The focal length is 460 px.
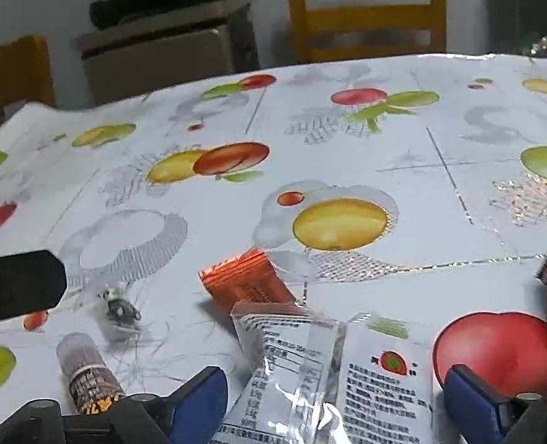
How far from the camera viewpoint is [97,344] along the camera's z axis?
21.6 cm

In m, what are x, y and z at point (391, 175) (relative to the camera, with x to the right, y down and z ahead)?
(0.078, -0.032, 0.302)

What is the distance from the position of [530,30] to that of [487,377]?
1.35 metres

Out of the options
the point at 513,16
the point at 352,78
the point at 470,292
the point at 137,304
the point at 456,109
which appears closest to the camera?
the point at 470,292

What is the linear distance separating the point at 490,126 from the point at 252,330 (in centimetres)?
29.6

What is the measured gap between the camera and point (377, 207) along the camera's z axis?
272 millimetres

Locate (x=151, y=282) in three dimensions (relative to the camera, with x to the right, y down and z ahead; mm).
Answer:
(-68, 33, 251)

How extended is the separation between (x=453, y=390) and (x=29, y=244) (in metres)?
0.32

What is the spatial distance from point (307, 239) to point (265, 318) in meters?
0.12

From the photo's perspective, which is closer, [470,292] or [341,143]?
[470,292]

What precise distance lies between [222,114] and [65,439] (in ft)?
1.41

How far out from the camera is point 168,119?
1.628ft

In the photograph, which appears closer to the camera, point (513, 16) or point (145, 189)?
point (145, 189)

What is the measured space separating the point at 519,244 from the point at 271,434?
0.17 m

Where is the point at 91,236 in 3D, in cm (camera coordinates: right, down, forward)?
(-12.9, 0.8, 31.0)

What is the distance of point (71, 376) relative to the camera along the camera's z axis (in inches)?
6.88

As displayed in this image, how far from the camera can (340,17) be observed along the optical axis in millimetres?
1168

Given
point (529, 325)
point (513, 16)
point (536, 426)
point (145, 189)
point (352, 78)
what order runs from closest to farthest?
1. point (536, 426)
2. point (529, 325)
3. point (145, 189)
4. point (352, 78)
5. point (513, 16)

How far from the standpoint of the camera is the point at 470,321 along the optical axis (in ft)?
0.60

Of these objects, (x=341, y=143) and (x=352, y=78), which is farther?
(x=352, y=78)

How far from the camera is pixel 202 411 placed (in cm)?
11.1

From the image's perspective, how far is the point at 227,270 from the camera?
0.21 metres

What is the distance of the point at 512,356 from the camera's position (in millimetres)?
161
